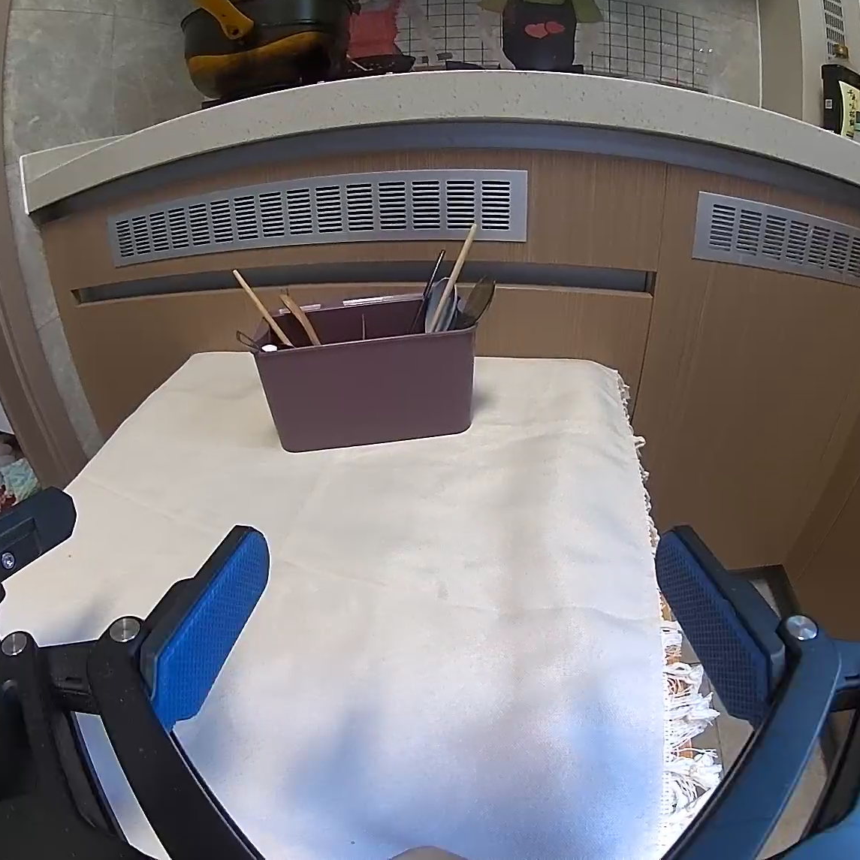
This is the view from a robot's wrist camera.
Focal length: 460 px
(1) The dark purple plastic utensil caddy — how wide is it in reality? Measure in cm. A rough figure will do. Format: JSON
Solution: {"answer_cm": 18}
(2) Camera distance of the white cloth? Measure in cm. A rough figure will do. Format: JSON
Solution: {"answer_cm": 23}
